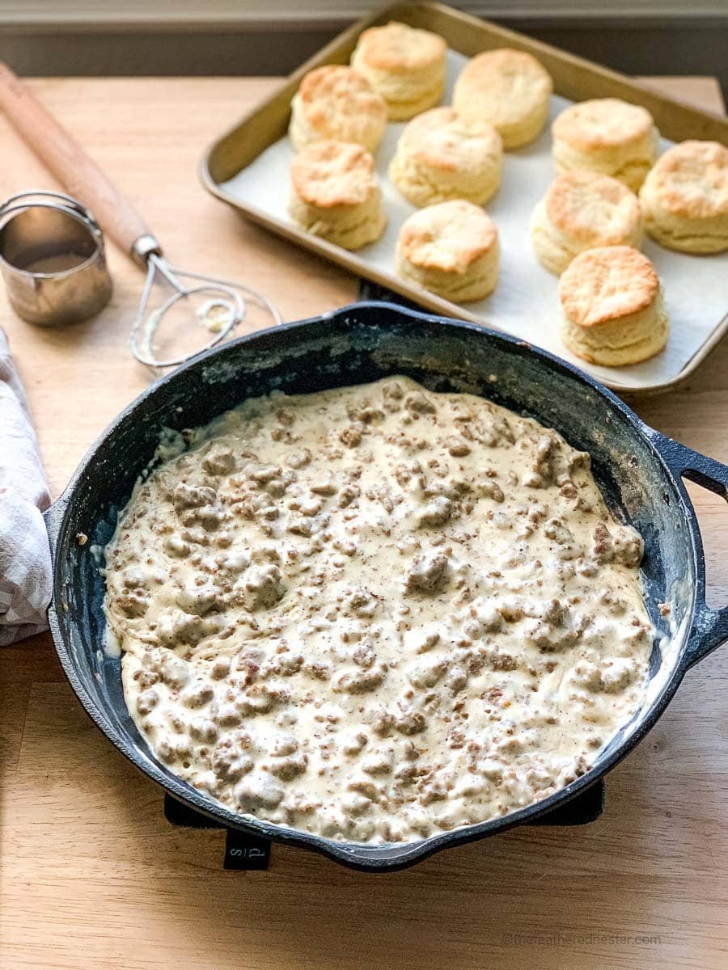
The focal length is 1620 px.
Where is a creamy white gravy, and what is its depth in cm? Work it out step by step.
Position in the image: (378, 610)
Endpoints: (106, 598), (649, 626)
Size in the image = sqrt((649 - 106)^2 + (626 - 598)^2) = 544 px
Real size: about 27.1 cm
Distance = focal length * real size / size in the image = 1620 * 27.1 / 544 = 80.7 cm
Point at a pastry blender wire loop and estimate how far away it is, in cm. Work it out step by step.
Position in the image: (203, 287)
Endpoints: (141, 301), (277, 309)
Size in the image = sqrt((277 - 141)^2 + (309 - 301)^2) = 136 px
Real size: about 8.1 cm
Distance = focal length * real size / size in the image = 1620 * 8.1 / 136 = 96.5 cm
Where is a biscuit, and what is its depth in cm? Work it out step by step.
Position in the image: (612, 306)
Endpoints: (598, 249), (626, 363)
Size in the image = sqrt((626 - 598)^2 + (363 - 249)^2) = 117 px
Real size: about 6.5 cm
Distance = focal length * real size / size in the image = 1620 * 6.5 / 117 = 90.0 cm
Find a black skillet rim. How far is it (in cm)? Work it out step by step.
Position in the image: (312, 839)
Endpoints: (79, 698), (700, 558)
Size in the image = sqrt((700 - 79)^2 + (698 - 558)^2) = 637 px
Real size: about 28.2 cm
Distance = focal length * real size / size in the image = 1620 * 28.2 / 637 = 71.7 cm
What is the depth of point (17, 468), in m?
0.830
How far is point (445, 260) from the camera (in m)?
0.920
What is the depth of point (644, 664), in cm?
78.7
